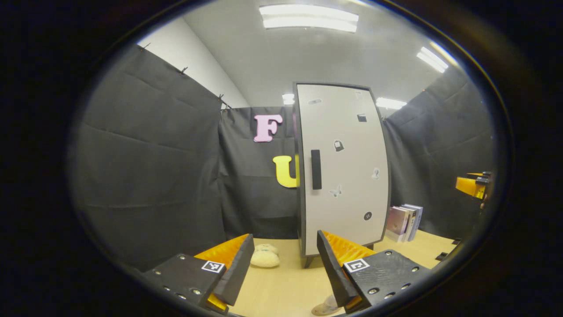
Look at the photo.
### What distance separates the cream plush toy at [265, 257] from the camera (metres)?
0.53 m

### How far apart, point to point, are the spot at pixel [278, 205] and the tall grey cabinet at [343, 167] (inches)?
29 in

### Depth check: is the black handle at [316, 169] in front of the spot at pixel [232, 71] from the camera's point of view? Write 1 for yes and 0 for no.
1

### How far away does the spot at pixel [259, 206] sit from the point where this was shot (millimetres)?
1102 mm

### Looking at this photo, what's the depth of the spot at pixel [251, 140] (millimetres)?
1373 mm

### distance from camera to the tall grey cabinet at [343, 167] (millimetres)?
540 mm

